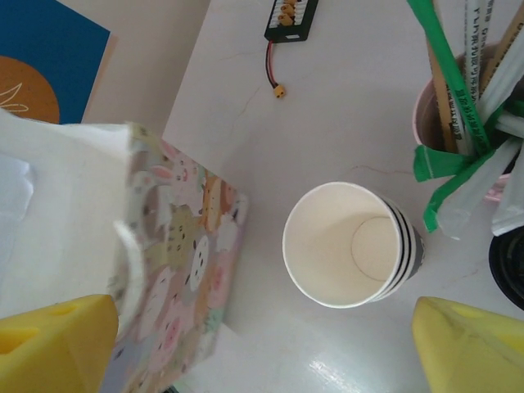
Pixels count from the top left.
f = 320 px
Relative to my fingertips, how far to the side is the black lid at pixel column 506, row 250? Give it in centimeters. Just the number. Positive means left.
-18.9
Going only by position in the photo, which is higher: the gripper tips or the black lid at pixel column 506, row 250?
the black lid at pixel column 506, row 250
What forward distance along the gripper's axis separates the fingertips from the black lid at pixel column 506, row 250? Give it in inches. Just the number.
5.3
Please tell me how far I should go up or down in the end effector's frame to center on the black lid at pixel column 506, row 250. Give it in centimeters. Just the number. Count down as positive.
7.6
